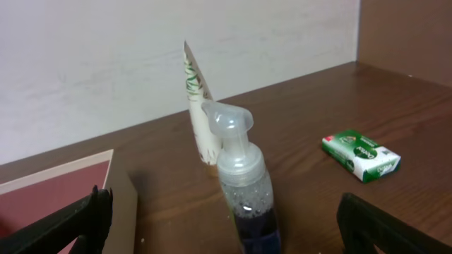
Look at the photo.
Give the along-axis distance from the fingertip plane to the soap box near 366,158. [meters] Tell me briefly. Around 0.185 meters forward.
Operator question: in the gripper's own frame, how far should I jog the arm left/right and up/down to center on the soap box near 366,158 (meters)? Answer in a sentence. It's 0.186 meters to the right and 0.092 meters down in the gripper's frame.
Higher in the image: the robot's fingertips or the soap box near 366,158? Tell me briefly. In the image, the soap box near 366,158 appears higher than the robot's fingertips.
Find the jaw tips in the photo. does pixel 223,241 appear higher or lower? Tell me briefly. Pixel 223,241 is lower in the photo.
